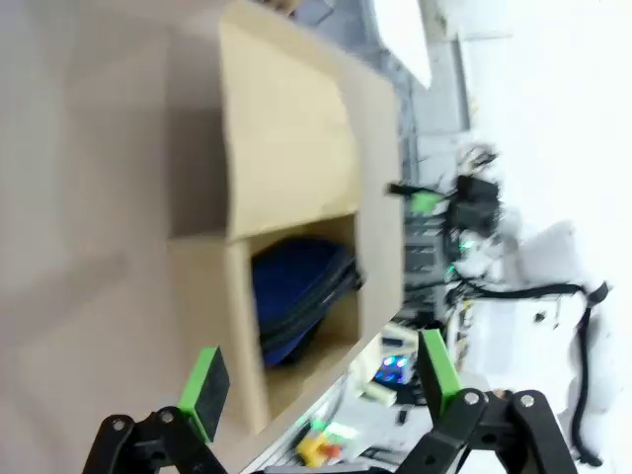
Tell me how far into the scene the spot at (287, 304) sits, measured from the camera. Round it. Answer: 32 centimeters
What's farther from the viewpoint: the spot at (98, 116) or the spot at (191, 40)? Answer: the spot at (191, 40)
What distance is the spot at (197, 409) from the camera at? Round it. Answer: 10 centimeters
